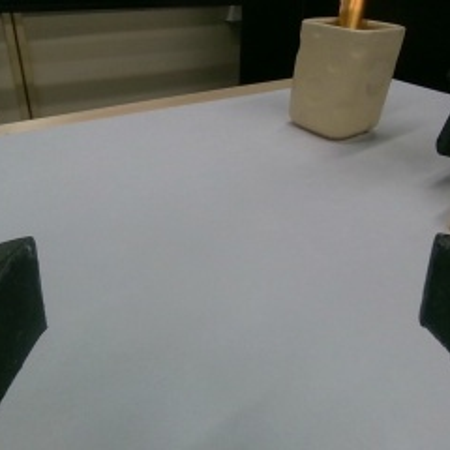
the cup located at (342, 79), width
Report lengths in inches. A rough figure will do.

That'd be about 4 in.

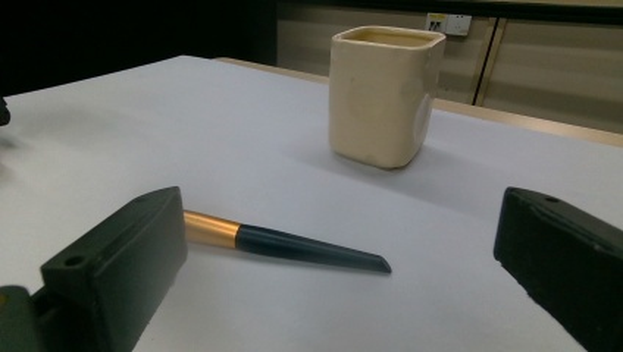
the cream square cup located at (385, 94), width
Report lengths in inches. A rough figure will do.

That'd be about 4 in.

